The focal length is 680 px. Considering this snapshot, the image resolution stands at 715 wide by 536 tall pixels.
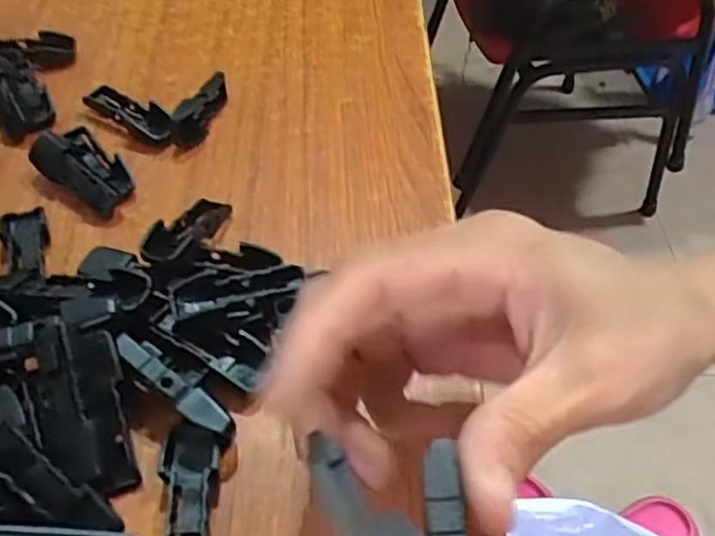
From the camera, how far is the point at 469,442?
6.15 inches

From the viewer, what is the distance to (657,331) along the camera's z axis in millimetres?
177

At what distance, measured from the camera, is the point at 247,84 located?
0.365 m

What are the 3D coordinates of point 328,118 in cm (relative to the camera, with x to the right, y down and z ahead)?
(-1.5, -7.6, 34.8)

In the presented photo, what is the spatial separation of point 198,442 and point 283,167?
14.3cm

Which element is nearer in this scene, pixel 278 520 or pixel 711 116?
pixel 278 520

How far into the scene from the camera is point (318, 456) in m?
0.160

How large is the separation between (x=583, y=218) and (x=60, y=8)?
0.896 m

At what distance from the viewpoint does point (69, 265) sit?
284 mm

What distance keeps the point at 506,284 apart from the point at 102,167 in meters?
0.221

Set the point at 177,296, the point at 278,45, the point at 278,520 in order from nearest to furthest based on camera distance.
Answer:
the point at 278,520, the point at 177,296, the point at 278,45

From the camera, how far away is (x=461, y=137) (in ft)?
4.486

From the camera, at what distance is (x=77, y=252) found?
0.944ft

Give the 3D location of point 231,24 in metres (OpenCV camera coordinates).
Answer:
(-0.075, -0.144, 0.405)

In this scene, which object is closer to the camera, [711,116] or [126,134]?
[126,134]

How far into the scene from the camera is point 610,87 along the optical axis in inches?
53.84

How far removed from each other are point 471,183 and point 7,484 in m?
0.886

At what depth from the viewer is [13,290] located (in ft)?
0.823

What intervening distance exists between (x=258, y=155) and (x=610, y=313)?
205 mm

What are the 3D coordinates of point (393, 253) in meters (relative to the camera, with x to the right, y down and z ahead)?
(0.009, -0.004, 0.169)

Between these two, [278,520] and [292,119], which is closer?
[278,520]

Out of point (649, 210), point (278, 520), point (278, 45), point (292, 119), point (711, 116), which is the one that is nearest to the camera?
point (278, 520)

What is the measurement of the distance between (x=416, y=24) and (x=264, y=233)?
18.3 centimetres
